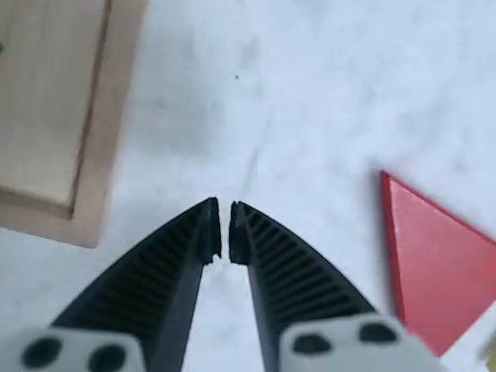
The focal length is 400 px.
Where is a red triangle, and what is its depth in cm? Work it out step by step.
Location: (439, 269)
Edge pixels: (382, 214), (484, 311)
Apparent size = √((484 − 382)² + (311 − 214)²) = 141 px
Real size ≈ 5.5 cm
Depth = focal length × real size ÷ apparent size = 400 × 5.5 ÷ 141 = 15.6 cm
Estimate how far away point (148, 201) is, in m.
0.149
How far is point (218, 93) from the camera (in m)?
0.137
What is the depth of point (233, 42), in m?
0.132
